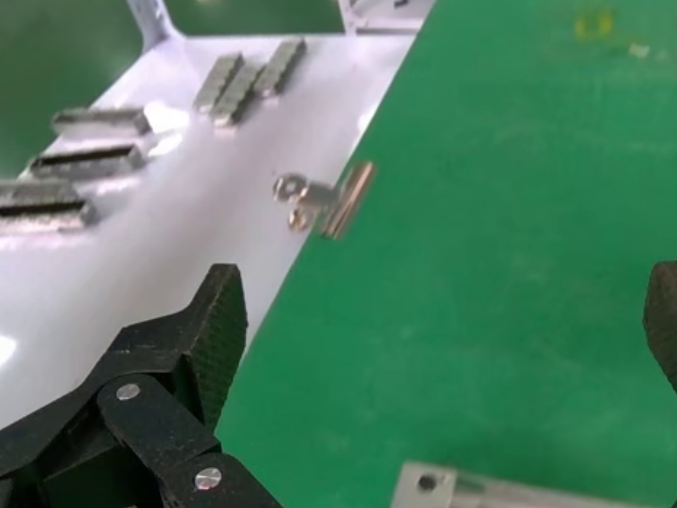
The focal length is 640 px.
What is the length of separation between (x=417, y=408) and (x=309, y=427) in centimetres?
5.6

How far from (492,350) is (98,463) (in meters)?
0.26

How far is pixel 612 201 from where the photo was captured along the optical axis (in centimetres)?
38.8

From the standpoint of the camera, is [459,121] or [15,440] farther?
[459,121]

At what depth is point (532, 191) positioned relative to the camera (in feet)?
1.35

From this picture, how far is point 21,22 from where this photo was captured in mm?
2734

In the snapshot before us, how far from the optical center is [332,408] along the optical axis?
1.091ft

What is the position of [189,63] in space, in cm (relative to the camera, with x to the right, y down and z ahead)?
(-20.9, -27.2, 91.9)

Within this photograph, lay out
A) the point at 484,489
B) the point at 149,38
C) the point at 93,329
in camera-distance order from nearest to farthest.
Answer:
the point at 484,489 → the point at 93,329 → the point at 149,38

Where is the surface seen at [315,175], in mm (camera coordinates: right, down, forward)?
(-23, -83, 670)

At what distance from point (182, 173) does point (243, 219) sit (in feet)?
0.41

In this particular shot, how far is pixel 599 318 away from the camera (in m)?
0.33

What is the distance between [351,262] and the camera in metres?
0.40

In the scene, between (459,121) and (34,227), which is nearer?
(459,121)

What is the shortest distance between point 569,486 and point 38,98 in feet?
8.86

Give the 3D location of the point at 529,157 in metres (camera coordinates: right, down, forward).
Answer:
(0.135, -0.068, 0.434)

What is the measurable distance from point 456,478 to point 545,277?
0.13 meters

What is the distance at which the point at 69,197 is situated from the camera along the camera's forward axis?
2.300 ft

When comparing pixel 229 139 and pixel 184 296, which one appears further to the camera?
pixel 229 139

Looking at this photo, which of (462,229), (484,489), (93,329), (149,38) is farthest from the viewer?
(149,38)

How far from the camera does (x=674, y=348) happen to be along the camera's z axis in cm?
13.6

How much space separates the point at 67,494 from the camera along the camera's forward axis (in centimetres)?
10.4

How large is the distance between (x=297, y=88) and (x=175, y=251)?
287 millimetres
